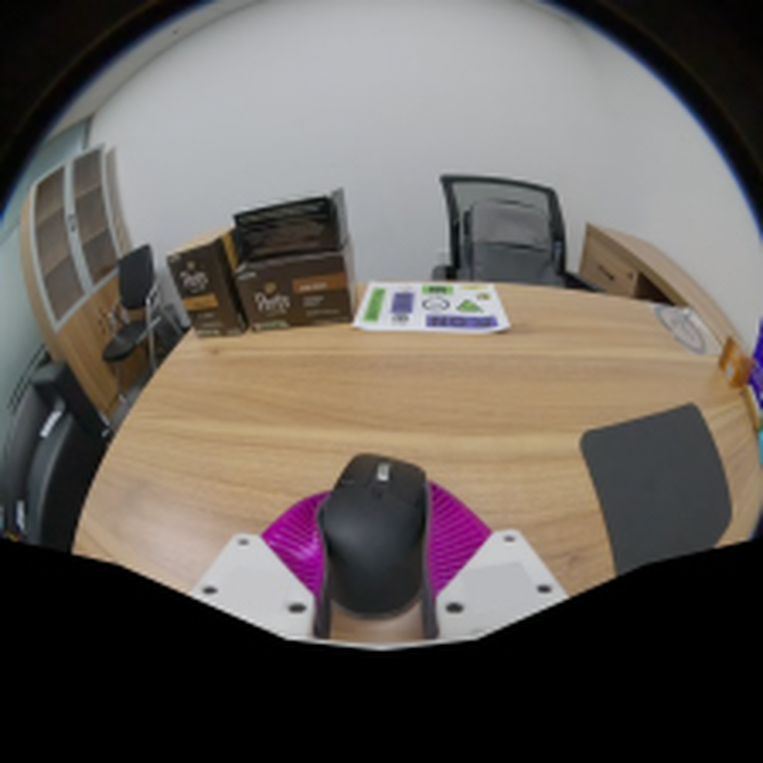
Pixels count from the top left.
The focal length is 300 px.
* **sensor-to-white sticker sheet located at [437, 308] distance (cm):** 40
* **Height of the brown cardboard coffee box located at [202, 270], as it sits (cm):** 15
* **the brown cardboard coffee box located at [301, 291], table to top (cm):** 9
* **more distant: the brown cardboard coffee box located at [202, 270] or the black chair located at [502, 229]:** black chair
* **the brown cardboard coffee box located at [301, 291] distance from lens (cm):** 35
